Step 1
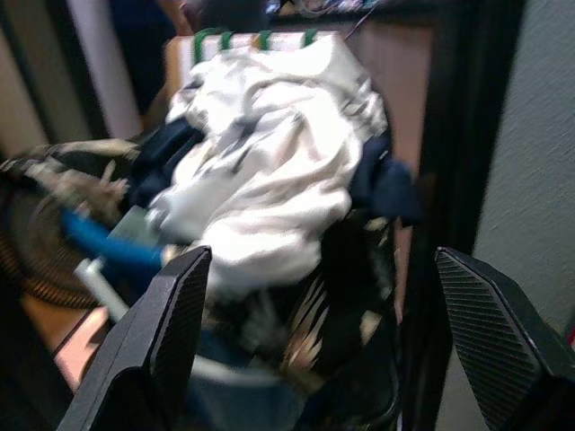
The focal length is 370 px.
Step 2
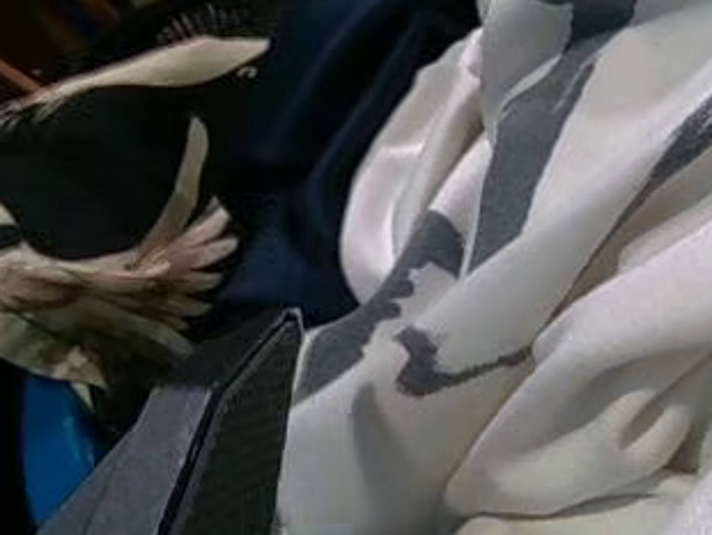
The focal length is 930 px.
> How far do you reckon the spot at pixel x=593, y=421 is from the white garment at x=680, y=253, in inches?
about 0.8 inches
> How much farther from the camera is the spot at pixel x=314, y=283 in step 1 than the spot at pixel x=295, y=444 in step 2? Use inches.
6.5 inches
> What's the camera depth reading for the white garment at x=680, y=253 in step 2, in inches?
about 3.4 inches
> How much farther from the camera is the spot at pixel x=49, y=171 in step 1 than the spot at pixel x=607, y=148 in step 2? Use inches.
9.3 inches
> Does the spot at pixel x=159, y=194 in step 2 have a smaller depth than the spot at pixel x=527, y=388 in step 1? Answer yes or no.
no
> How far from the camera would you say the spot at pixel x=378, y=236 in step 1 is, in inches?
about 11.8 inches
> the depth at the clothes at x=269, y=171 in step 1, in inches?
about 10.4 inches
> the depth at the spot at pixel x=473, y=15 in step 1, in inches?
about 11.3 inches
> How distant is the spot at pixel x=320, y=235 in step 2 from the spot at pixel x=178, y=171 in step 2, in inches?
about 3.5 inches
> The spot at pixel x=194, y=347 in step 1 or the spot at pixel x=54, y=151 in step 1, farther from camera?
the spot at pixel x=54, y=151 in step 1
